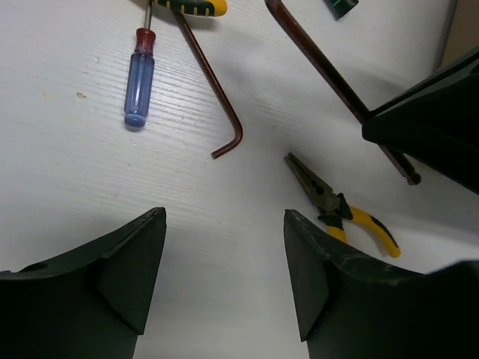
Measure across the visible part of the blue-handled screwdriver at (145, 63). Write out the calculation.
Real size ≈ 1.7 cm
Edge pixels: (130, 62), (154, 65)
Size in pixels = sqrt((154 - 130)^2 + (65 - 62)^2) = 24 px
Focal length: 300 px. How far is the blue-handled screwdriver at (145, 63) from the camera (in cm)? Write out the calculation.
Distance from the camera = focal length * real size / size in pixels = 300 * 1.7 / 24 = 21.2 cm
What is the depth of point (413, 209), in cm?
31.8
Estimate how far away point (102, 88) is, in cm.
22.3
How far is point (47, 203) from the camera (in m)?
0.217
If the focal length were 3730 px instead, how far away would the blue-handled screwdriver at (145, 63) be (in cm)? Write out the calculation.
Distance from the camera = focal length * real size / size in pixels = 3730 * 1.7 / 24 = 264.2 cm
